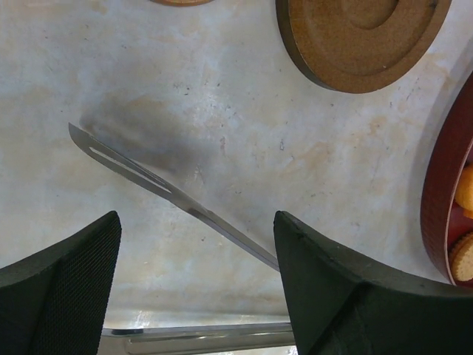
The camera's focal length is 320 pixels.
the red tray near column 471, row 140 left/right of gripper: Right
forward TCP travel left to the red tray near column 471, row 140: 0.07 meters
